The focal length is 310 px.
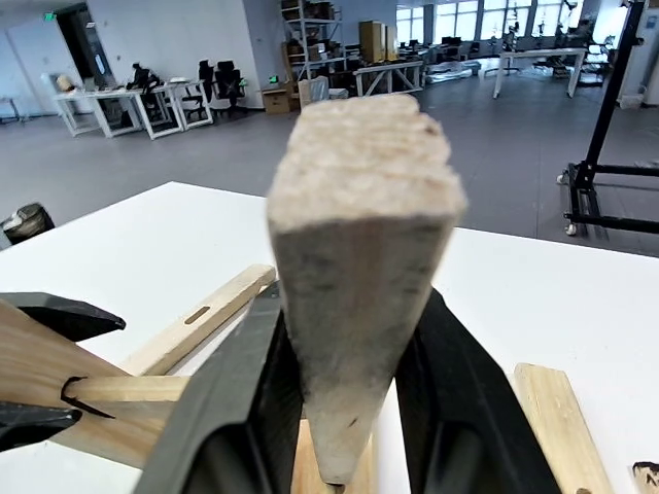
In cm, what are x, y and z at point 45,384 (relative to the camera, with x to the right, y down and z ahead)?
(-13.8, 5.7, 14.5)

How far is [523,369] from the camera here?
0.238 meters

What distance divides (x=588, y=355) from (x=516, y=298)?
0.077 meters

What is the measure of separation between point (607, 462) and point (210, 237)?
508 mm

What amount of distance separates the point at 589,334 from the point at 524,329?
0.170 feet

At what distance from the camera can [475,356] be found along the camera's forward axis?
6.0 cm

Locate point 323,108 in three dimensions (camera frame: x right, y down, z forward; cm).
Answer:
(-0.3, -3.2, 6.6)

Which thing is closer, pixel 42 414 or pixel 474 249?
pixel 42 414

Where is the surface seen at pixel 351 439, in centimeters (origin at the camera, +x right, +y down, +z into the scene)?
(0.4, 5.7, 10.0)

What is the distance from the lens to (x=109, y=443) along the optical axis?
0.529 feet

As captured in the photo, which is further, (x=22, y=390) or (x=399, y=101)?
(x=22, y=390)

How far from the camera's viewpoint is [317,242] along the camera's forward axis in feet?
0.156

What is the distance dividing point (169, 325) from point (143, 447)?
0.638 ft

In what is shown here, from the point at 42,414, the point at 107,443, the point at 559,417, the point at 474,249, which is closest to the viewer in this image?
the point at 42,414

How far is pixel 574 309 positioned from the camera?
11.78 inches

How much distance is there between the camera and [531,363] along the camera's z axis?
0.854 ft

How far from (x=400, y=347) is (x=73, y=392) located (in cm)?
17.2

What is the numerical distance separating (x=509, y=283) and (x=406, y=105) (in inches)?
12.81

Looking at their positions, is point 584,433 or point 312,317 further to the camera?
point 584,433

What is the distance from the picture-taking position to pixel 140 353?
0.305m

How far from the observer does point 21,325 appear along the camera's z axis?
145 mm

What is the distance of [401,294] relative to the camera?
0.054 metres

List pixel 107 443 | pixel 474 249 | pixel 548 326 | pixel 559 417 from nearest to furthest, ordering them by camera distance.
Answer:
1. pixel 107 443
2. pixel 559 417
3. pixel 548 326
4. pixel 474 249
